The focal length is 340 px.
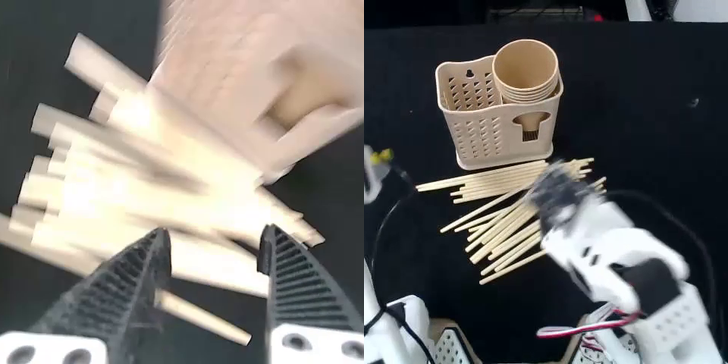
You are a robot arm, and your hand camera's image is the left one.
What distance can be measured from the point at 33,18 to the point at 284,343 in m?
0.280

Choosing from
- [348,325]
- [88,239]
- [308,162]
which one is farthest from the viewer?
[308,162]

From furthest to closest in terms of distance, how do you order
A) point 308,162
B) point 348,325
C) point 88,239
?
point 308,162 > point 88,239 > point 348,325

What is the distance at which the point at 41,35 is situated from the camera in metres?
0.262

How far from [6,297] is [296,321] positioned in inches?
7.62

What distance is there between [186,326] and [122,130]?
14.7 centimetres

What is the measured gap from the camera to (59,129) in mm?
250

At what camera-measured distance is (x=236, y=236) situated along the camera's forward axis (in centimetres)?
25.8

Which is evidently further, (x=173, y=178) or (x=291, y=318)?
(x=173, y=178)

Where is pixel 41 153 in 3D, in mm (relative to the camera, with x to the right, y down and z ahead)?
(-98, -20, 243)

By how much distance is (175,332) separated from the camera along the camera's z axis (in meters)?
0.234

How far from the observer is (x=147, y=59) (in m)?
0.279

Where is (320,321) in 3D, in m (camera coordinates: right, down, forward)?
(0.033, 0.034, 0.083)

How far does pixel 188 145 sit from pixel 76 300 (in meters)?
0.186

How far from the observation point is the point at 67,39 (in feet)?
0.877

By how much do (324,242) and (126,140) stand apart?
177 millimetres

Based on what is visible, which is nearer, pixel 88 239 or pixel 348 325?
pixel 348 325

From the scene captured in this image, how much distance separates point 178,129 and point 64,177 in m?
0.091

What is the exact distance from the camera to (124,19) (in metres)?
0.284

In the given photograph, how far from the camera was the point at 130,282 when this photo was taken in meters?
0.100

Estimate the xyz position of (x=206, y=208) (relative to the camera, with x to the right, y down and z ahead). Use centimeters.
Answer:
(1.9, 2.0, 25.9)

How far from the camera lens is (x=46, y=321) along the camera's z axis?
3.36 inches

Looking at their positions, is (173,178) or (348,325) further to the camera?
(173,178)
